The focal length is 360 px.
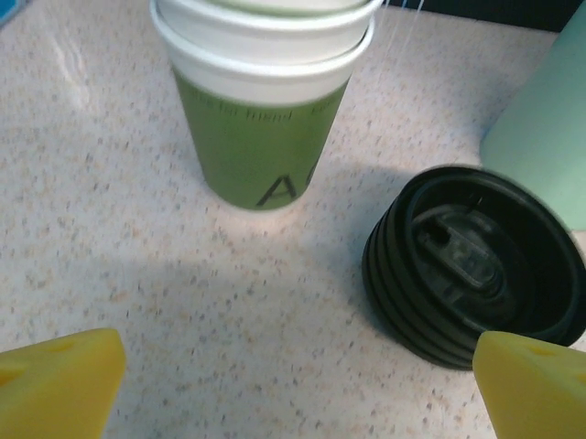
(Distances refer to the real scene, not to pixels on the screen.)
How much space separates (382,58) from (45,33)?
0.29 meters

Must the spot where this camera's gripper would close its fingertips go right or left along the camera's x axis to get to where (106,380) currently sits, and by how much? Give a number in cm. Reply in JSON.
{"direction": "left", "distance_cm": 4.7}

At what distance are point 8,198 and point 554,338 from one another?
27.9 cm

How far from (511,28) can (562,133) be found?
0.27 m

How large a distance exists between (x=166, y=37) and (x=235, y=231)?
4.39 inches

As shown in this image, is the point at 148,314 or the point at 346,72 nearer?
the point at 346,72

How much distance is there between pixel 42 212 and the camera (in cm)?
20.1

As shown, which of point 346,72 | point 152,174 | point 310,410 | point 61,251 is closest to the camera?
point 346,72

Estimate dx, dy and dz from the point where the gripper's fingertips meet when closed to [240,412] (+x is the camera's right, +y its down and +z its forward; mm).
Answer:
(-24, 50, 62)

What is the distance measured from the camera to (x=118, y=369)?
0.303 ft

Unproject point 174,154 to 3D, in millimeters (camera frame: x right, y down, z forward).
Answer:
(-78, -43, 235)

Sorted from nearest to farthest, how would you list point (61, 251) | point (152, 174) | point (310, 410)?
point (310, 410)
point (61, 251)
point (152, 174)

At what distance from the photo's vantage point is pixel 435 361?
0.16 metres

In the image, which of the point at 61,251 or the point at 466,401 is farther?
the point at 61,251

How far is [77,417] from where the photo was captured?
0.249ft

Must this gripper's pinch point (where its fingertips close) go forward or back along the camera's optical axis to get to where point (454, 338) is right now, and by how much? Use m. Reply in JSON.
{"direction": "forward", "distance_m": 0.043}

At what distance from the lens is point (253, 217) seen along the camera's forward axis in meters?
0.21

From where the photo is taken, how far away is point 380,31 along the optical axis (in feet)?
1.18

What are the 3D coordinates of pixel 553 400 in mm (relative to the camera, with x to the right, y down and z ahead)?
(49, 34, 66)

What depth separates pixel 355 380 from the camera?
0.549 ft

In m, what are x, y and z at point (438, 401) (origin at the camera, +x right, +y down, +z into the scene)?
(0.068, 0.086, 0.166)

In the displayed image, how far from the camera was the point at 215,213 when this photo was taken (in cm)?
21.3

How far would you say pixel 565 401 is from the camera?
63 mm

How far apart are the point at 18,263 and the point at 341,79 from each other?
0.602ft

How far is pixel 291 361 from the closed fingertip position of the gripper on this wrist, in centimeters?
8.3

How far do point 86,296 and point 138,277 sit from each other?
0.03 meters

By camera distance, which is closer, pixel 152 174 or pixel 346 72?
pixel 346 72
